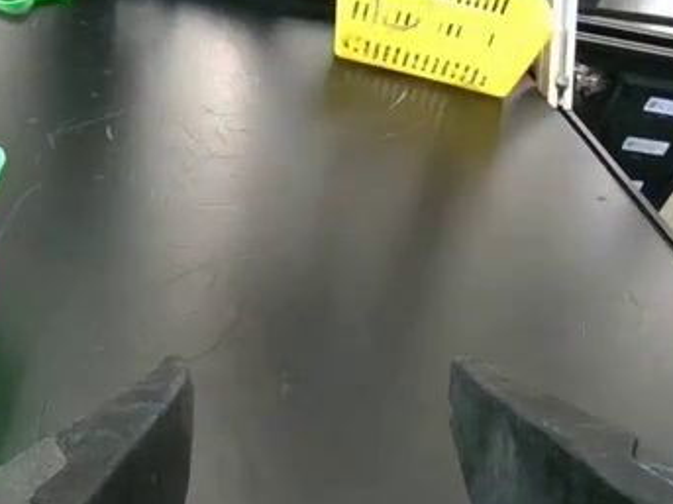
The range from the camera to pixel (464, 91) is 18 inches.
The segment joining pixel (501, 469) and pixel (179, 302) has a length of 6 inches.
The distance from the camera to pixel (624, 446) is 3 inches.
